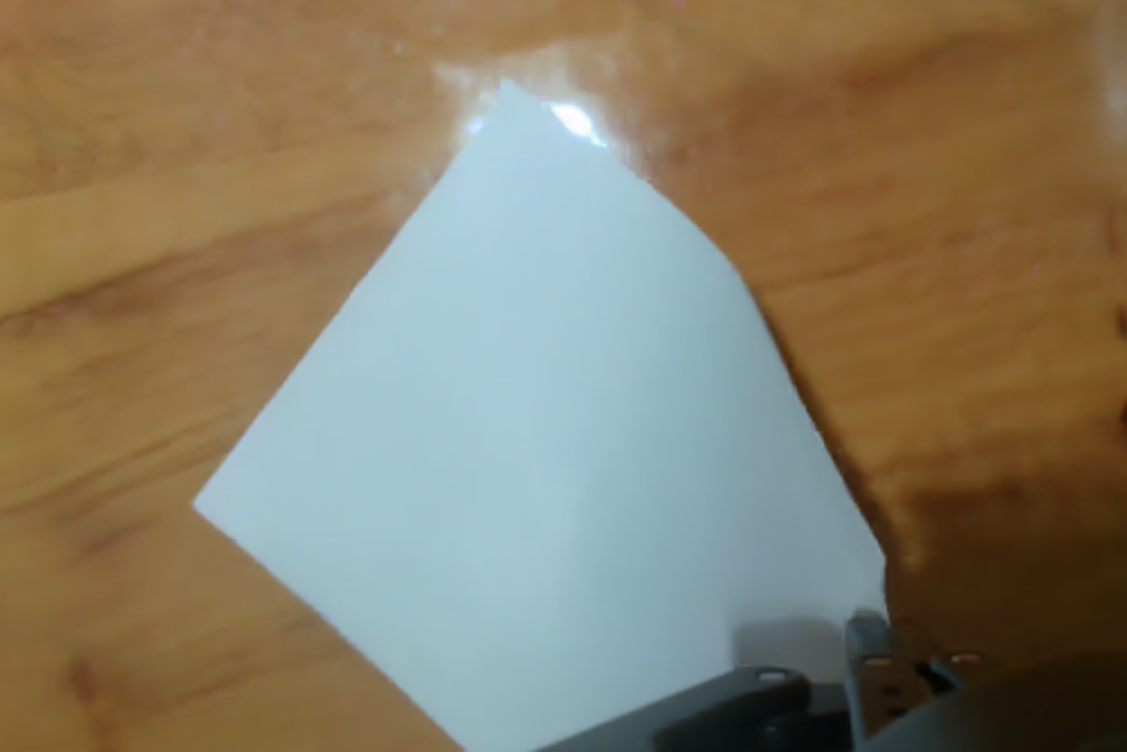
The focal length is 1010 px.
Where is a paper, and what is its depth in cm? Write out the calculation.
Pixel: (530, 483)
Edge pixels: (397, 685), (748, 295)
Span in the image = √((748 − 397)² + (685 − 295)²) = 525 px
Actual span ≈ 20.7 cm
Depth = focal length × actual span ÷ span in the image = 1010 × 20.7 ÷ 525 = 39.8 cm
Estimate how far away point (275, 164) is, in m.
0.394
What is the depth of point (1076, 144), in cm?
40.0
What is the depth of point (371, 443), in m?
0.393
